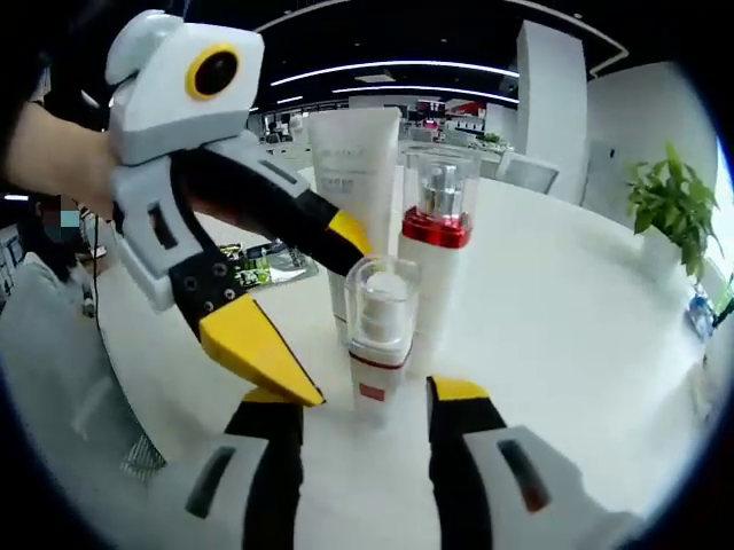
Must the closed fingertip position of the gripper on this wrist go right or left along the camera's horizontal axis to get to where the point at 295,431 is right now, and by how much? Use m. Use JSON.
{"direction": "left", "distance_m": 0.035}

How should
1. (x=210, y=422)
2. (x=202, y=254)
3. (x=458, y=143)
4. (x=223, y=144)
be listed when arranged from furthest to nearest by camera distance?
1. (x=458, y=143)
2. (x=210, y=422)
3. (x=223, y=144)
4. (x=202, y=254)

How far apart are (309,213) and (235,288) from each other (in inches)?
2.31

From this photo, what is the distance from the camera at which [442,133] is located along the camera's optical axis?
3.845 metres

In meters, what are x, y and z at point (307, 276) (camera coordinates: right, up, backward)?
(-0.074, -0.004, -0.307)

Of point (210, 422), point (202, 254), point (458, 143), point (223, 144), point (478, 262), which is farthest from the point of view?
point (458, 143)

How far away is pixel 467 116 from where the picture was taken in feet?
13.718

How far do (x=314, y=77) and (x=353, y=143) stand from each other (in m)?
5.999

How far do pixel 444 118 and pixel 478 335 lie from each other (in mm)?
5191

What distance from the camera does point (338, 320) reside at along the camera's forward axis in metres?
0.200

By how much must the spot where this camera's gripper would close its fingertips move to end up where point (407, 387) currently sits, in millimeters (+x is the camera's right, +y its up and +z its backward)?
(23, -36, -48)

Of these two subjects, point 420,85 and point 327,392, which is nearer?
point 327,392

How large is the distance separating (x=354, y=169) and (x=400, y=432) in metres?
0.177

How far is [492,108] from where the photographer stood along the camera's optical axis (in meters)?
3.856

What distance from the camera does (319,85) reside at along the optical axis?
4.204 metres

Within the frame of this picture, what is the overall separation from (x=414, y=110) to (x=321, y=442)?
5468mm

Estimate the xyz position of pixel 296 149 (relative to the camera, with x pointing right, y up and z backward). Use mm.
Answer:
(-827, 1501, -2550)

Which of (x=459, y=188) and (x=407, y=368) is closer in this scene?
(x=459, y=188)

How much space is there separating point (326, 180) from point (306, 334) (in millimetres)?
148

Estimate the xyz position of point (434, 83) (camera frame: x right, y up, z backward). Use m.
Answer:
(1.523, 4.225, -3.931)

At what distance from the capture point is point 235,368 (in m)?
0.067

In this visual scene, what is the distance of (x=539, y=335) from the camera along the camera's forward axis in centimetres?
20.8

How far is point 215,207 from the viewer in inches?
4.47

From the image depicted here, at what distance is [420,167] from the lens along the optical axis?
0.386 feet

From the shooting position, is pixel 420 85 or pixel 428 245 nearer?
pixel 428 245

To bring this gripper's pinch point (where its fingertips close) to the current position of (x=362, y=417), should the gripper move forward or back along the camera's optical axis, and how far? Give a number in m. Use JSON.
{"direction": "forward", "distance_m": 0.026}

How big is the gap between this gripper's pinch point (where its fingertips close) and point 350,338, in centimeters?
3.7
